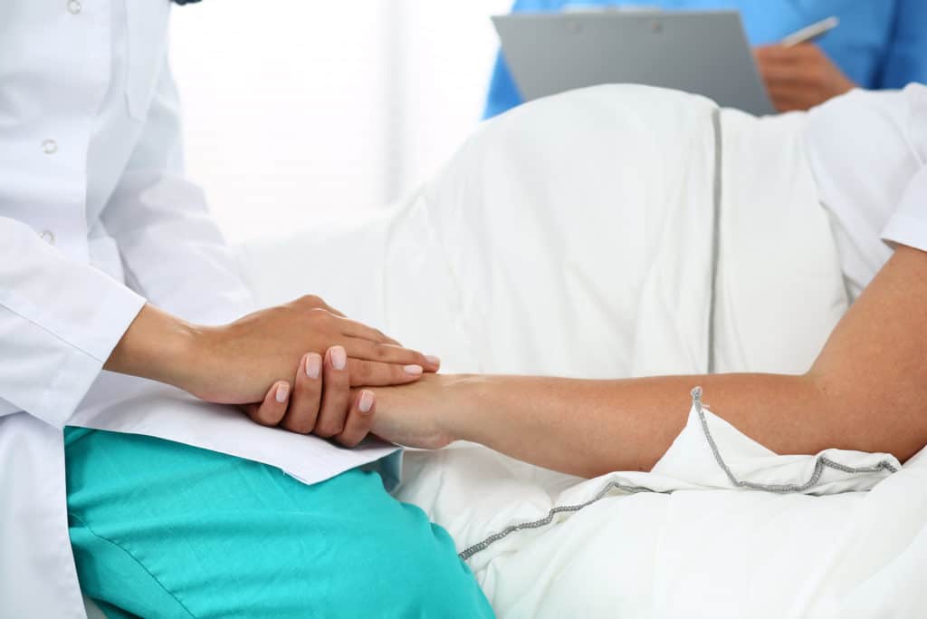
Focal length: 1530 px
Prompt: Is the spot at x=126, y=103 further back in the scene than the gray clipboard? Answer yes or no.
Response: no

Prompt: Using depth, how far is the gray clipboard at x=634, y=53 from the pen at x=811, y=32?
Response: 0.9 feet

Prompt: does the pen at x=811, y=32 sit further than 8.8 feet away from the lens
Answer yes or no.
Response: no

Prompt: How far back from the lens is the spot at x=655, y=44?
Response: 5.4 feet

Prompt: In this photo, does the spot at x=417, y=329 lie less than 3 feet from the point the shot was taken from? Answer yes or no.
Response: no

